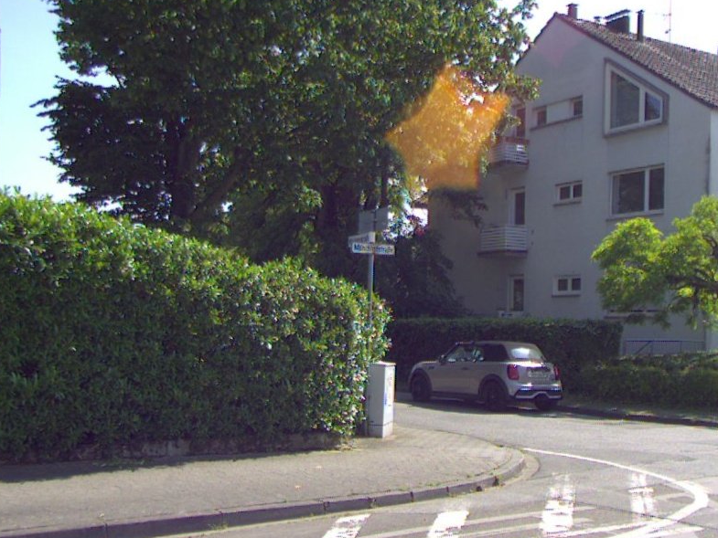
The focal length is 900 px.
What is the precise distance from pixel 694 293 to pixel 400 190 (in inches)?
619

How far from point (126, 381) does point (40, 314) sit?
120 centimetres

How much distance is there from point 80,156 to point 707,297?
50.9 ft

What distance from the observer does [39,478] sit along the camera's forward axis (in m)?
8.42

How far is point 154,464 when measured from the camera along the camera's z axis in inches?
361

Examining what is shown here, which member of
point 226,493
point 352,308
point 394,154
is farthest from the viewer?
point 394,154

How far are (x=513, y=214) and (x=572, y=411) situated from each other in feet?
53.4

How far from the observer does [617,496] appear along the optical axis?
8.35 metres

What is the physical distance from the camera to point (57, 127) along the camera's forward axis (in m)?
18.2

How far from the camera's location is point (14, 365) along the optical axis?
29.5ft

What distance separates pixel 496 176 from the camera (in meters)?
32.5

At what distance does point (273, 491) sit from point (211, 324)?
2.59 metres

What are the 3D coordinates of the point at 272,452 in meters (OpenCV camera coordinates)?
(-1.02, 2.06, 10.31)

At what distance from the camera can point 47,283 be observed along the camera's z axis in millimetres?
8990

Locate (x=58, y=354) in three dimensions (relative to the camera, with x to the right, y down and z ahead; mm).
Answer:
(-3122, 861, 9219)

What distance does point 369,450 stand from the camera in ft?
34.7

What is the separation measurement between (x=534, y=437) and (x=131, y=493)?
6792 mm

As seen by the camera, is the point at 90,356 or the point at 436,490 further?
the point at 90,356

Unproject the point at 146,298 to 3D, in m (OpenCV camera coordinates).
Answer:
(-2.31, 0.31, 9.73)

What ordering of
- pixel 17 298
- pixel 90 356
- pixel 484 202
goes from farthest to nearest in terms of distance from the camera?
pixel 484 202, pixel 17 298, pixel 90 356

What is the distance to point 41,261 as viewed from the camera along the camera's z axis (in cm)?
900

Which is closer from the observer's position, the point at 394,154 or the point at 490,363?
the point at 490,363

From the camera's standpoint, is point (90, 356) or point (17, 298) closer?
point (90, 356)
